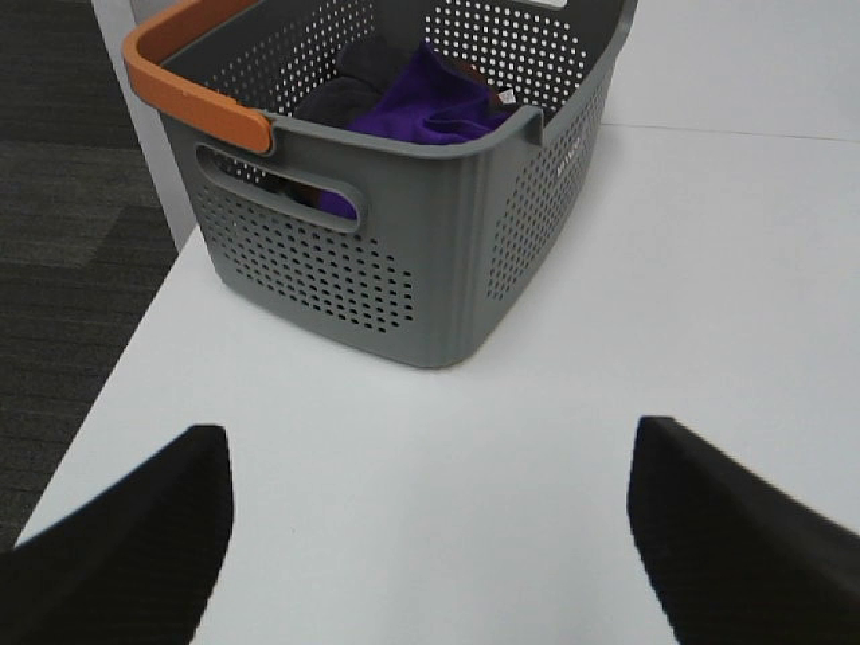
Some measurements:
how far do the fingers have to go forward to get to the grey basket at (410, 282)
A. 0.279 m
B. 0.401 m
A
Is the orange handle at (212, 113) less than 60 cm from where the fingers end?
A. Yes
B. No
A
